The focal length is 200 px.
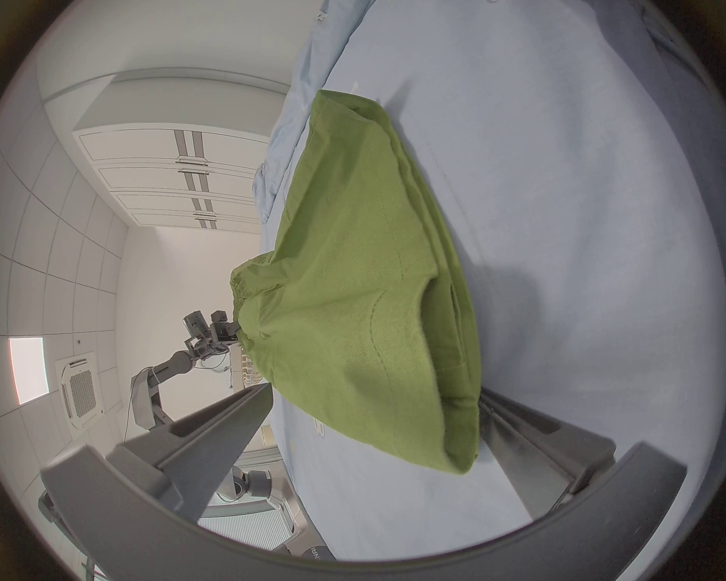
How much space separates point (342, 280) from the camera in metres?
0.143

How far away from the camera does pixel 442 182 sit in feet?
0.286

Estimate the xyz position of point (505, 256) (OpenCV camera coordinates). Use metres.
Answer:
(0.052, -0.012, 0.063)

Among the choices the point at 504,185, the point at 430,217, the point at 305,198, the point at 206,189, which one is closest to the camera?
the point at 504,185

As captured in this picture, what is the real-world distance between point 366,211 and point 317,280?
0.076 m

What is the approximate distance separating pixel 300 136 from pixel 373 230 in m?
0.526

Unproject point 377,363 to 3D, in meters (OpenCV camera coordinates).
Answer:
(0.005, 0.026, 0.069)

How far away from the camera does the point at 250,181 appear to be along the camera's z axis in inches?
52.24

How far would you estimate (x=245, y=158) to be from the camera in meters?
1.076

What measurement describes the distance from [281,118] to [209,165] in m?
1.106

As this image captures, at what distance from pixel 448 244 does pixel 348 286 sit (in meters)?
0.074

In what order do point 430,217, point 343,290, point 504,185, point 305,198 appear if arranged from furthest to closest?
point 305,198 > point 343,290 > point 430,217 > point 504,185

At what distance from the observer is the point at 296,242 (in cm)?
21.3

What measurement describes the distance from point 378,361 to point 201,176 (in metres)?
1.858

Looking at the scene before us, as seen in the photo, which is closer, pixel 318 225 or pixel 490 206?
pixel 490 206

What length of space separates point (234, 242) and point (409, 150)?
3173 millimetres

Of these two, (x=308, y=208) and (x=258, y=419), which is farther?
(x=308, y=208)

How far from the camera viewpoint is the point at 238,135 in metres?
0.870

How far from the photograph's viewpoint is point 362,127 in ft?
0.393

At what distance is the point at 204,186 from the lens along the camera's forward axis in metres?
1.241

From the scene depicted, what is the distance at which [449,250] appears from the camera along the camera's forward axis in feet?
0.269

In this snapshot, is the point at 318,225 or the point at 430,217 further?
the point at 318,225

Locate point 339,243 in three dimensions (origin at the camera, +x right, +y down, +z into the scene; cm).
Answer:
(-1.8, -3.5, 14.8)
